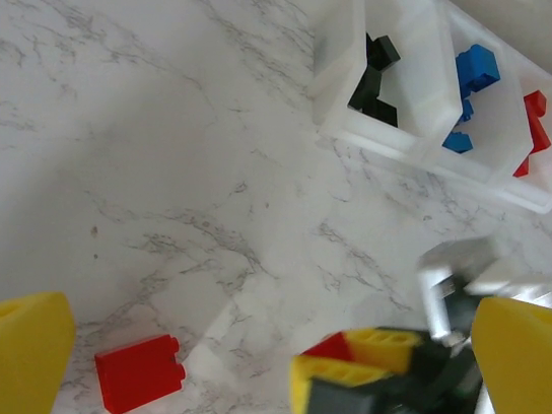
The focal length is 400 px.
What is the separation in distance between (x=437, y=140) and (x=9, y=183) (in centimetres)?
36.1

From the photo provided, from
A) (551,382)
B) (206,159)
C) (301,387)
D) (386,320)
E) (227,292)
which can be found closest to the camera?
(551,382)

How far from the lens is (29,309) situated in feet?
0.26

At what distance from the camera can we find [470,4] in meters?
0.65

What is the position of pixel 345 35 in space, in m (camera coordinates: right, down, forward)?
(0.063, -0.156, 0.354)

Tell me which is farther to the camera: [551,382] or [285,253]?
[285,253]

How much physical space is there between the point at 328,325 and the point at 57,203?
0.734 ft

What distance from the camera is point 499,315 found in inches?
3.55

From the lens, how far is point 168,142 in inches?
11.89

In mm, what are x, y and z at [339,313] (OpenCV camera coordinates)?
(54, 90, 341)

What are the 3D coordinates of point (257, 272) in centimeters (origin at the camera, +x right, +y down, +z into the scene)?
(-1.5, 5.1, 31.1)

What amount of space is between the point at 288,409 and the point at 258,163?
19.2 centimetres

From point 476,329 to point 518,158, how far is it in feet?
1.35

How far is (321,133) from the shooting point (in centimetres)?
38.8

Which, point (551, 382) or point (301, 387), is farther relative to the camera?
point (301, 387)

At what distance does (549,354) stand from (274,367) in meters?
0.24

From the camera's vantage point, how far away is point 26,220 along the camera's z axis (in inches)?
9.38

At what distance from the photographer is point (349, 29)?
0.35 metres

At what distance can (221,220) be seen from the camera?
307 mm

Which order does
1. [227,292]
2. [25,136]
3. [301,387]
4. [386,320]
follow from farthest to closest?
[386,320] → [227,292] → [25,136] → [301,387]

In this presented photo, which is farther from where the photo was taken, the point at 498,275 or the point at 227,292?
the point at 227,292

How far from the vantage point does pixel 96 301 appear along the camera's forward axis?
0.811ft

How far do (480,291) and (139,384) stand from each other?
179 millimetres
